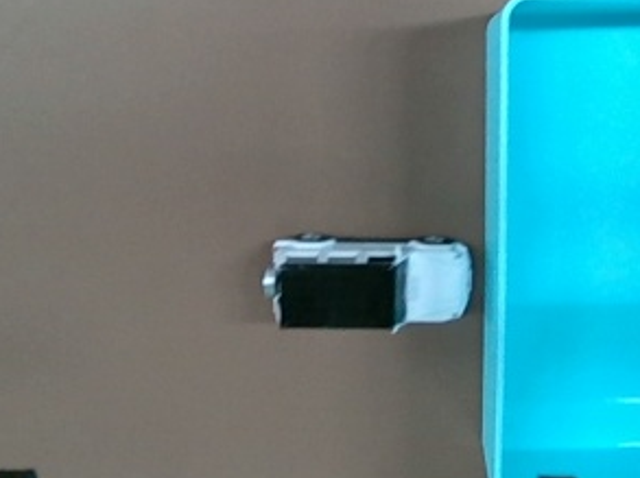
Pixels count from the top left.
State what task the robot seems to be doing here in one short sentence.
The robot seems to be picking up a toy car, perhaps to put it in the blue bin.
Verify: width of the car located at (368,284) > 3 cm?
yes
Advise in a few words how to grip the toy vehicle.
Grip gently across its long sides.
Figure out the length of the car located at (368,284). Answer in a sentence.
I'd guess 11.9 cm.
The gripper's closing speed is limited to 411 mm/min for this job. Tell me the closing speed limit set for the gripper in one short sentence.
The gripper's closing speed is limited to 411 mm/min.
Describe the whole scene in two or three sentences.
A white toy car with a black roof sits on a plain brown surface, seen from above. To its right is part of a bright blue, open container. Small dark shapes show at the bottom edge of the view.
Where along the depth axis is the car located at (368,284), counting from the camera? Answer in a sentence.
The depth is 46.1 cm.
